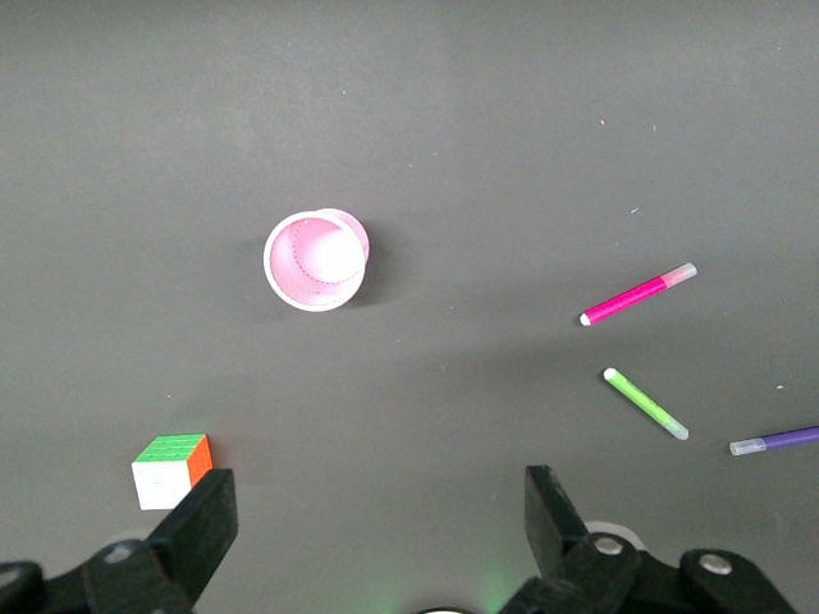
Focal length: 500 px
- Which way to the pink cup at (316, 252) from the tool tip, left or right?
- Left
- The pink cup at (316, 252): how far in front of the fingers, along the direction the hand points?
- About 37.8 centimetres
